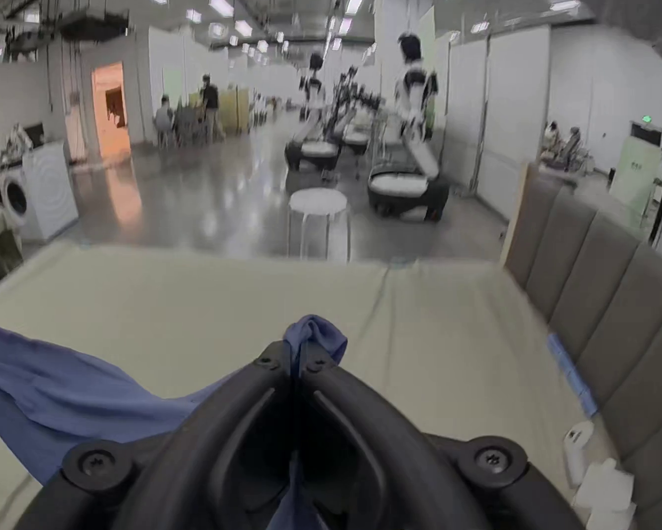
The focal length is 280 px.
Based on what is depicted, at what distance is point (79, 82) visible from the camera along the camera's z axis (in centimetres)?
415.6

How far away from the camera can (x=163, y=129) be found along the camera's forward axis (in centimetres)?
512.3

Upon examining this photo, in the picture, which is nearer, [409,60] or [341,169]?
[409,60]

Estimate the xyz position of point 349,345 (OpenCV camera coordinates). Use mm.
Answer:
(47, 189, 654)

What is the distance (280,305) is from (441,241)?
5.504 ft

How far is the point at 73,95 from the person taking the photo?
422.7 centimetres

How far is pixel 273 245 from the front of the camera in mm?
2057

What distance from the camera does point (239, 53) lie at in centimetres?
526.8

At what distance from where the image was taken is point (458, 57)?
8.540ft

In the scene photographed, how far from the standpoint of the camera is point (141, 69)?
177.65 inches

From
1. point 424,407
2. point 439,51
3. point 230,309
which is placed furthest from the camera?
point 439,51

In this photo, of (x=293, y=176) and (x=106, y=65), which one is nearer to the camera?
(x=293, y=176)

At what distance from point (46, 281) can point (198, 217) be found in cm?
179.2

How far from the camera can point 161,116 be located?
4950mm

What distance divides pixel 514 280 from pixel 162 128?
6.88m

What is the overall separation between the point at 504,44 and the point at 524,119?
2.593ft

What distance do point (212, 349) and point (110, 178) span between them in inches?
182.96

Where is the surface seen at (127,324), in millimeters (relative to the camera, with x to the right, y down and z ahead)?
(-544, 181, 630)

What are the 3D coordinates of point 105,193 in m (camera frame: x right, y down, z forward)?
(-3.061, -0.900, 2.940)

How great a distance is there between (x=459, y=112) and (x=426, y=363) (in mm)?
3378

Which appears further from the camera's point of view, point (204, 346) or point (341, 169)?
point (341, 169)

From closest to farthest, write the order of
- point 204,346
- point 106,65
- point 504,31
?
point 204,346
point 504,31
point 106,65

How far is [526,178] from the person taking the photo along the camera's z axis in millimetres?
764
